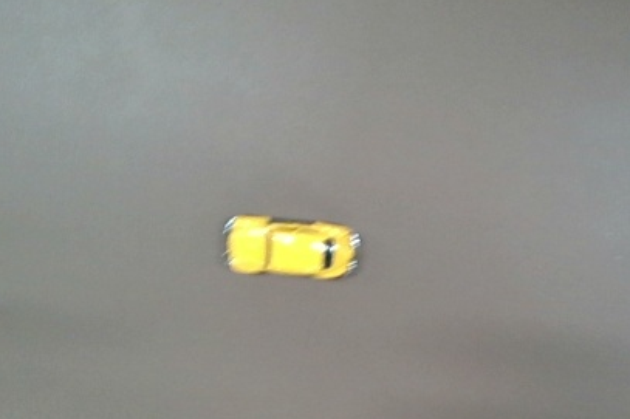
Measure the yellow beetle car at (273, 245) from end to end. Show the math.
Actual size ≈ 11.0 cm
Edge pixels: (225, 242), (357, 252)
Apparent size = sqrt((357 - 225)^2 + (252 - 242)^2) = 132 px
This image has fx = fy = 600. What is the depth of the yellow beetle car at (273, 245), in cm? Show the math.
Distance = focal length * actual size / apparent size = 600 * 11.0 / 132 = 50.0 cm
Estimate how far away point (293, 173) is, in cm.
51.6
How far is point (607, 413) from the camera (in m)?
0.557
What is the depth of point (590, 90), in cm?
50.7
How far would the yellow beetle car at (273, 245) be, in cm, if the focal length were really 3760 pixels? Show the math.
Distance = focal length * actual size / apparent size = 3760 * 11.0 / 132 = 313.3 cm
